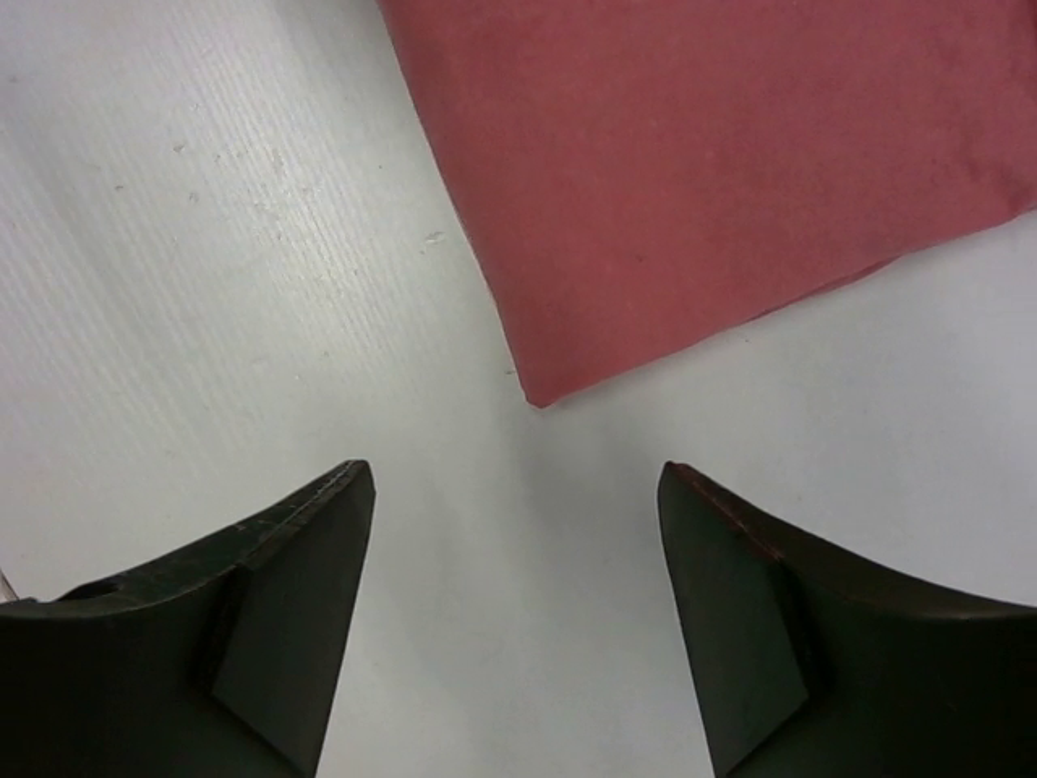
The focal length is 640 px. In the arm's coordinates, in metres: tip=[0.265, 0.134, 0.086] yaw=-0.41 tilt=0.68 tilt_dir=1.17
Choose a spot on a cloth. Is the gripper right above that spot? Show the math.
Cloth: pixel (668, 169)
Going straight down, the gripper lands at: (519, 404)
Offset right in the image ~ 0.049 m
Offset up in the image ~ 0.079 m
Image right, in the arm's axes = (cos(yaw), sin(yaw)) = (cos(-0.41), sin(-0.41)) = (0.917, -0.399)
Image up, in the arm's axes = (-sin(yaw), cos(yaw)) = (0.399, 0.917)
Move = offset right * image right + offset up * image up = 0.049 * (0.917, -0.399) + 0.079 * (0.399, 0.917) = (0.076, 0.053) m
New position = tip + move = (0.265, 0.134) + (0.076, 0.053) = (0.341, 0.187) m
Distance to move = sqrt(0.076**2 + 0.053**2) = 0.093 m
Lined up (within 0.02 m)? 0.093 >= 0.02, so no
